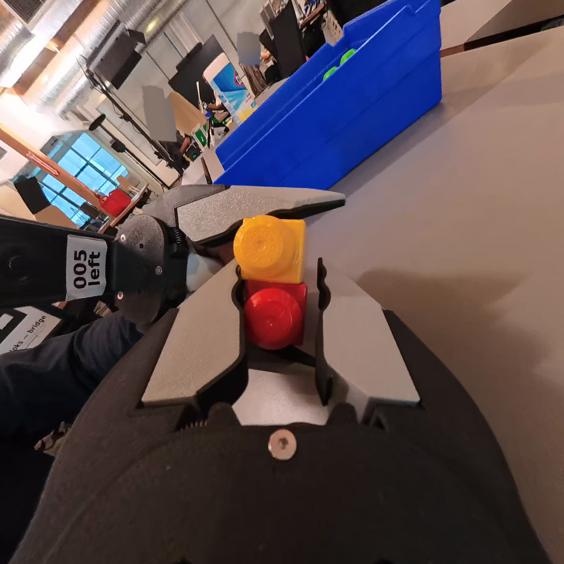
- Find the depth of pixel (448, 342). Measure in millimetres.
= 136
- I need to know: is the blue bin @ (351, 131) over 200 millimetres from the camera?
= yes
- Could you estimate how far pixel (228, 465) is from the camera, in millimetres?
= 47
